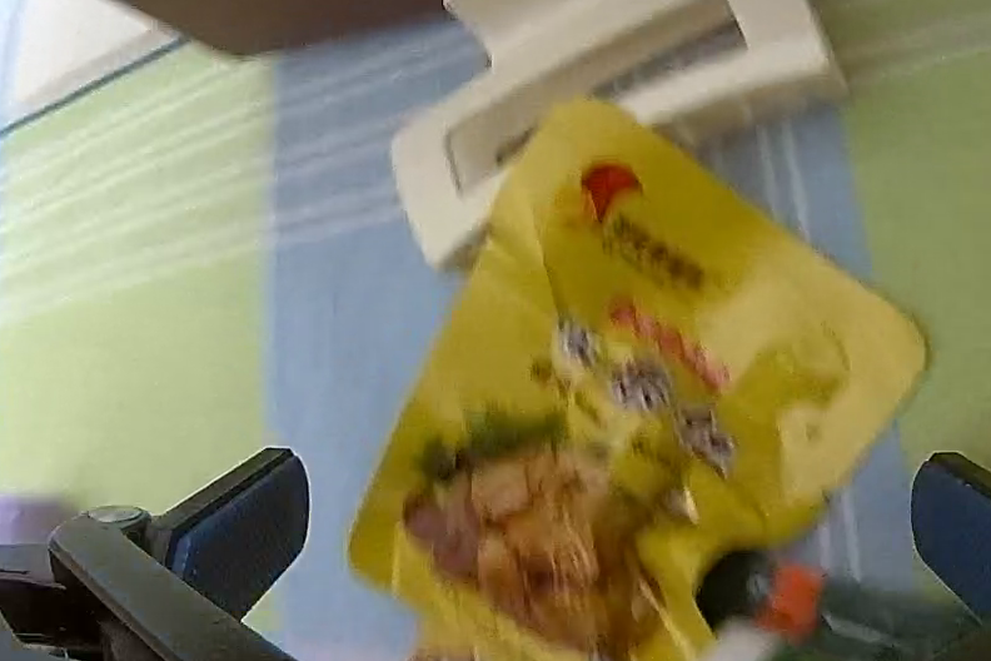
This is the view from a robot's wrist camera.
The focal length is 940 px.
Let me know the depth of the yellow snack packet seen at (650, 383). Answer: Approx. 16.5 cm.
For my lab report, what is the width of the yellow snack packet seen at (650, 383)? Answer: Approx. 7.1 cm.
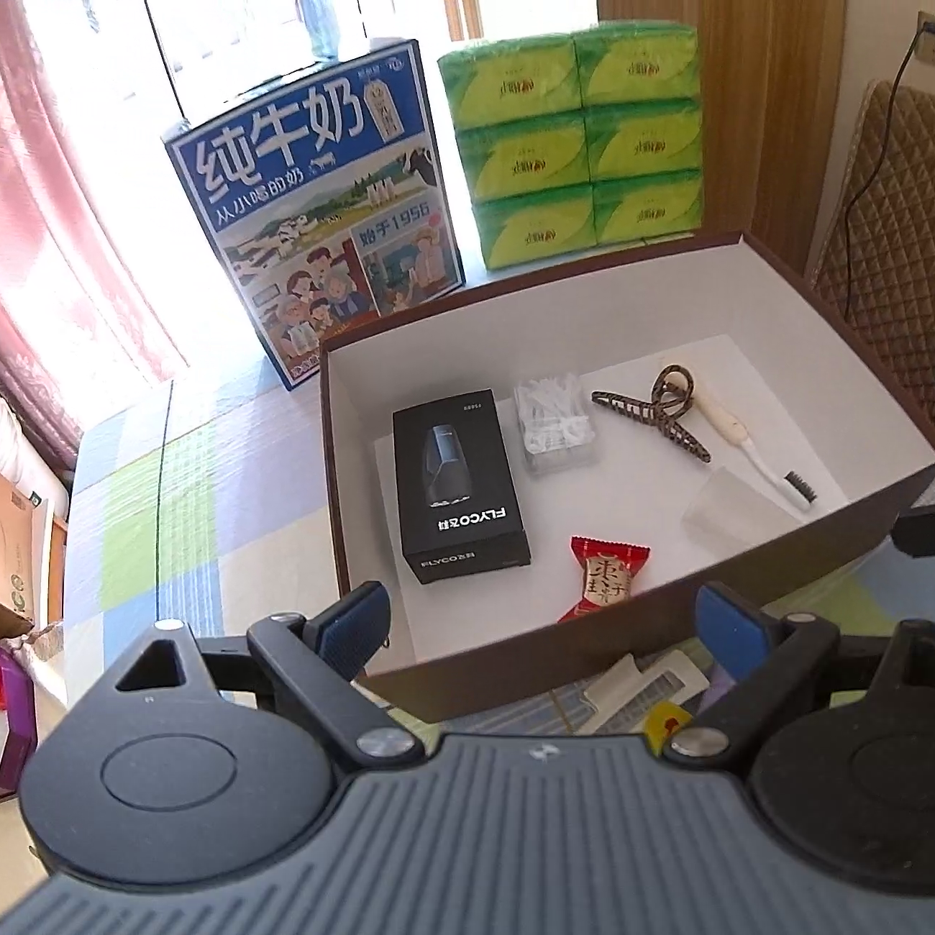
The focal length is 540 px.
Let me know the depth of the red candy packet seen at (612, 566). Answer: Approx. 33.6 cm.
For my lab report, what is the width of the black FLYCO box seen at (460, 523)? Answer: Approx. 7.9 cm.
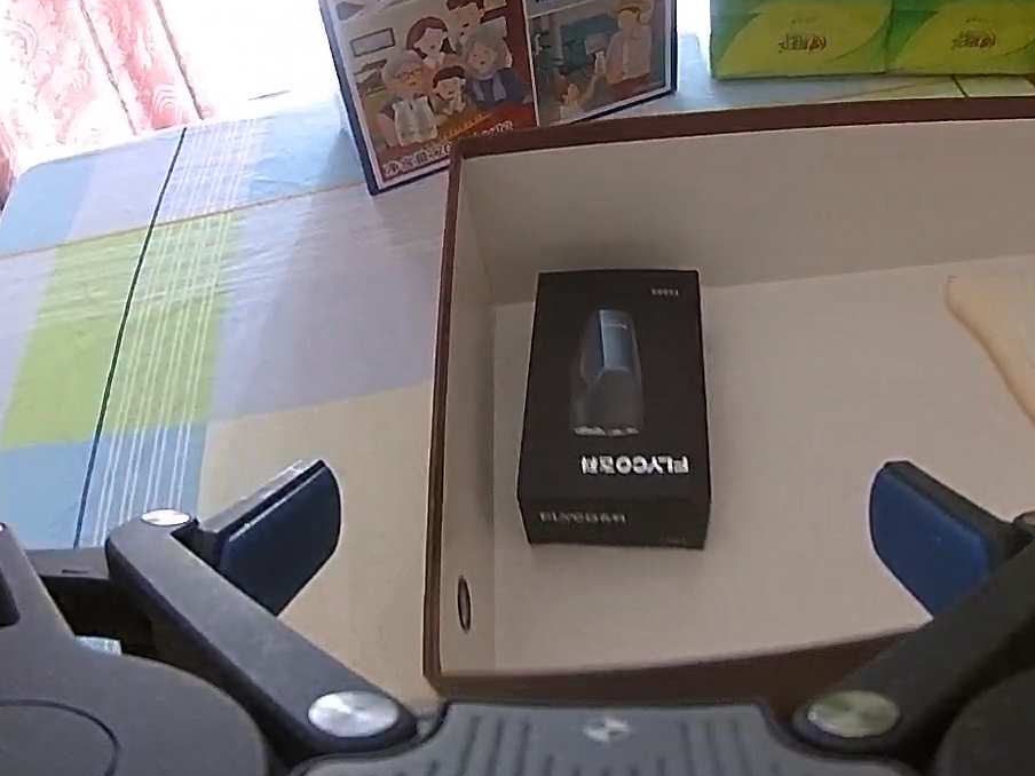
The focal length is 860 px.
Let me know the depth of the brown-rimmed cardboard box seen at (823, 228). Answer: Approx. 44.4 cm.
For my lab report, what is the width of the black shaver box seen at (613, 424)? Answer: Approx. 7.9 cm.
